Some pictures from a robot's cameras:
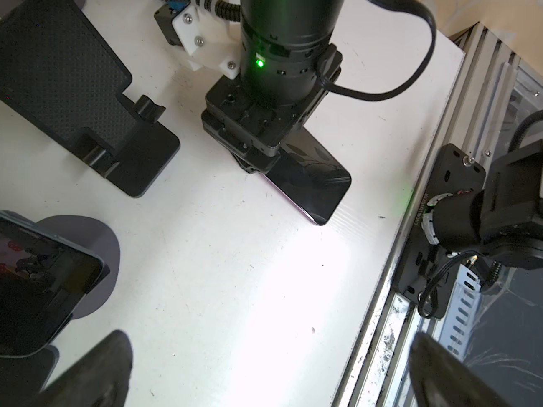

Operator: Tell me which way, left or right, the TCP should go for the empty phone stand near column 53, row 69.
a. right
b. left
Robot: b
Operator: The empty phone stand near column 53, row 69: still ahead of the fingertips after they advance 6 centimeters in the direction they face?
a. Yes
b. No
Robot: a
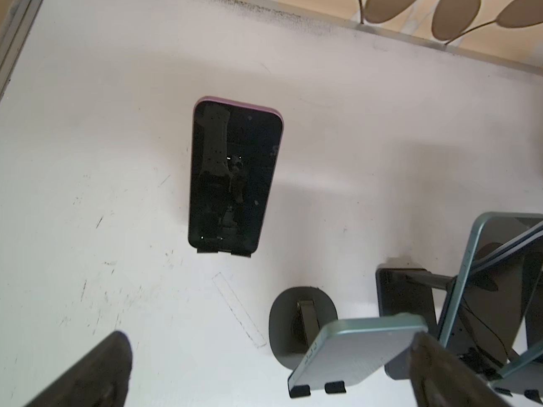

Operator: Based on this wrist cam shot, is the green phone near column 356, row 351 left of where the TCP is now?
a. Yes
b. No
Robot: b
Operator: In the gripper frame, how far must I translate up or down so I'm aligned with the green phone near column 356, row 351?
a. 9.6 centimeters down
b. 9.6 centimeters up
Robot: a
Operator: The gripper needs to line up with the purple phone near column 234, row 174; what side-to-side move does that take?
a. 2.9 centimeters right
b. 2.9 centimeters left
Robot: b
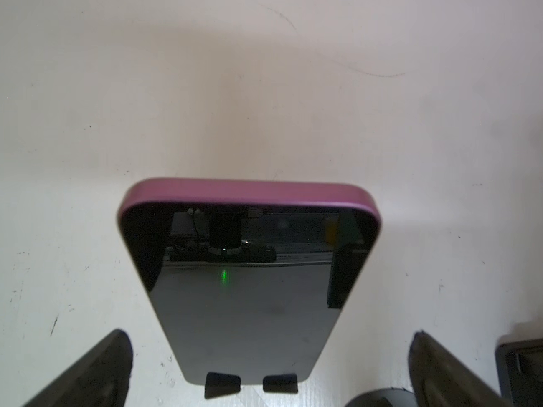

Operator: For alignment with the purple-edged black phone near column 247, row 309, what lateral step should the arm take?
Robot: 0.8 centimeters left
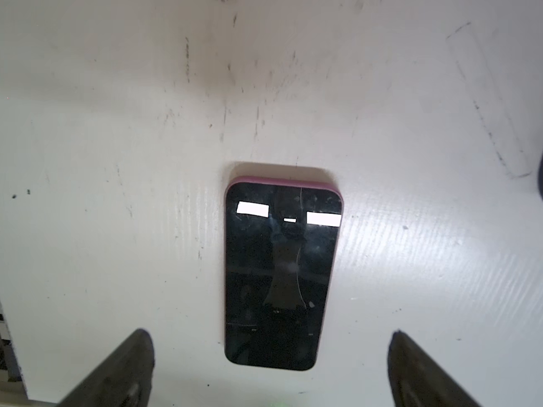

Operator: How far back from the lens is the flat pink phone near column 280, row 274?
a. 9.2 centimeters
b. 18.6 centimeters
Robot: b
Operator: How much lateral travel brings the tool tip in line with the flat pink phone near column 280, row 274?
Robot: 0.8 centimeters right
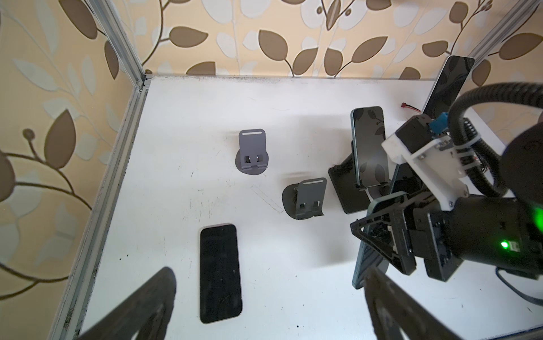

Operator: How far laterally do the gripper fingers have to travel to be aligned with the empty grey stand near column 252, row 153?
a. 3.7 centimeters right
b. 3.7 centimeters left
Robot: b
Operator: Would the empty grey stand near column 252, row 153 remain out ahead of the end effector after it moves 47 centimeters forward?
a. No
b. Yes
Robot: a
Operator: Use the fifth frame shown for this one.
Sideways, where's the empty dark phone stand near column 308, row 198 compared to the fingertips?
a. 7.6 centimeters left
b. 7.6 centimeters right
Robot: b
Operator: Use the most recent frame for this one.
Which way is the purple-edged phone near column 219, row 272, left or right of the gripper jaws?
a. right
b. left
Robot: b
